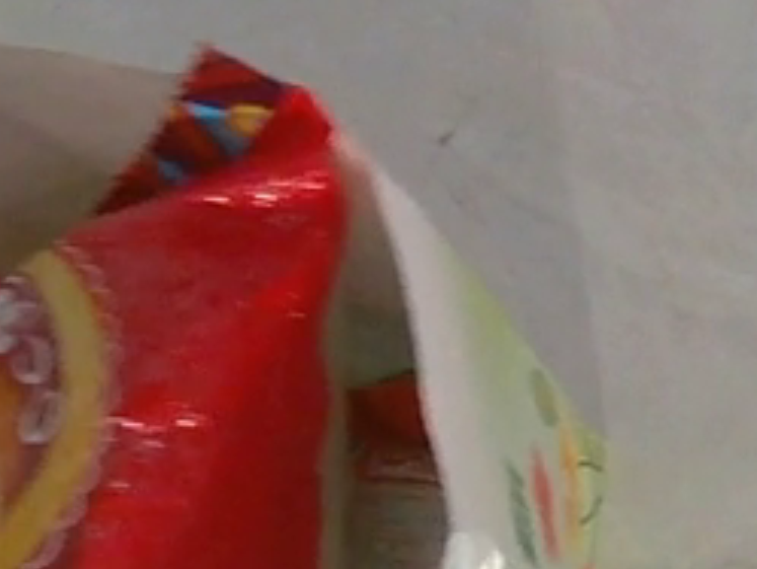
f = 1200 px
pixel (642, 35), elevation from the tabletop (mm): 0
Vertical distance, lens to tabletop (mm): 415
